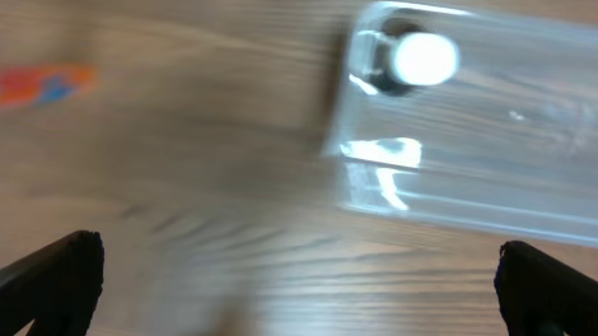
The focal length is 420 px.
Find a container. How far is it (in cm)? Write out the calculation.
Pixel: (518, 121)
Opposite edges: (510, 233), (541, 20)
Span in pixels = √((541 − 510)² + (233 − 20)²) = 215 px
Real span ≈ 18.4 cm
Depth = focal length × real span ÷ span in pixels = 420 × 18.4 ÷ 215 = 35.9 cm
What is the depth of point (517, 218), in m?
0.359
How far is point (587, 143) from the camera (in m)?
0.349
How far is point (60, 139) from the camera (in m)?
0.355
